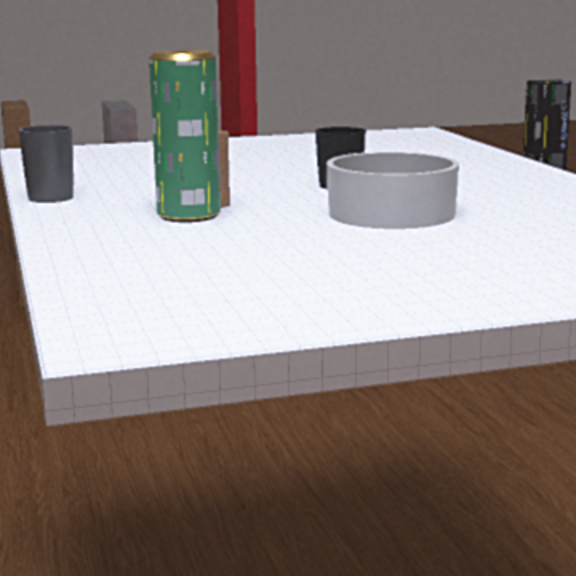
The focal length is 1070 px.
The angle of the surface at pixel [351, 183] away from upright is 1 deg.
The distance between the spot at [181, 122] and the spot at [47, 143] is 15.4 cm.
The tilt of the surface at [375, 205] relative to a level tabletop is 88 deg.
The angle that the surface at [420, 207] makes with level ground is 87 deg.
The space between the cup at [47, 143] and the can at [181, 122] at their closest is 10.4 cm.
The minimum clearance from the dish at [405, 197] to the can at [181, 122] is 8.8 cm.
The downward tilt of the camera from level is 17 deg.
